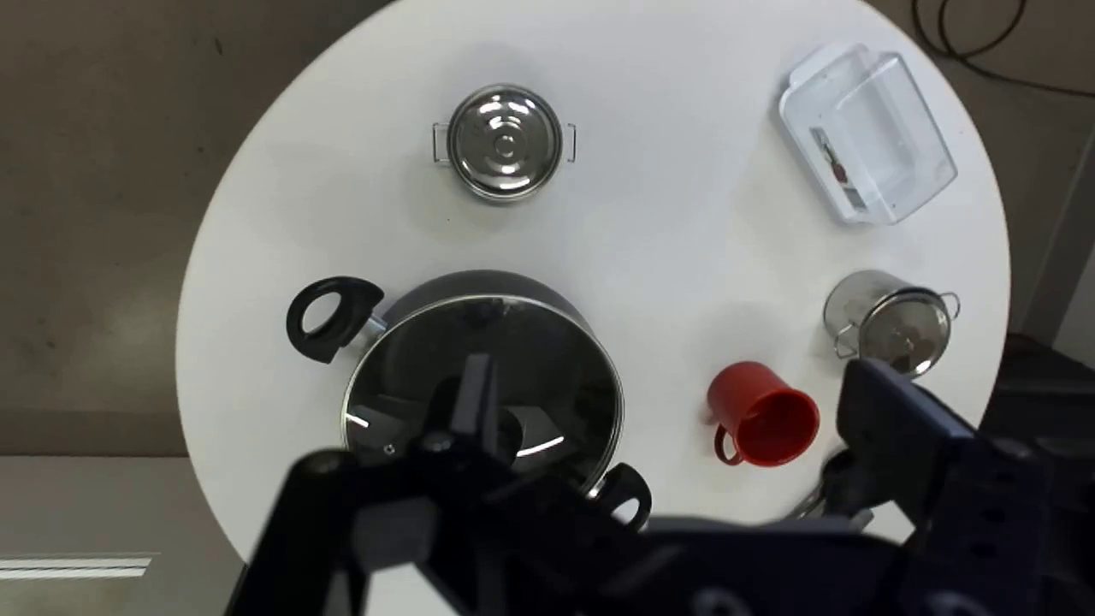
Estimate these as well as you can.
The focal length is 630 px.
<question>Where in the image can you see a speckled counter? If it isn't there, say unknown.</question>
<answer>unknown</answer>
<question>Locate a red mug and estimate the distance from the camera (meters). If it isn't there, say unknown.</question>
<answer>(754, 415), 0.665 meters</answer>
<question>What's the grasp width for the small silver tin at (504, 146)? Reply in plain English. If it isn't there, say unknown.</question>
<answer>0.099 meters wide.</answer>
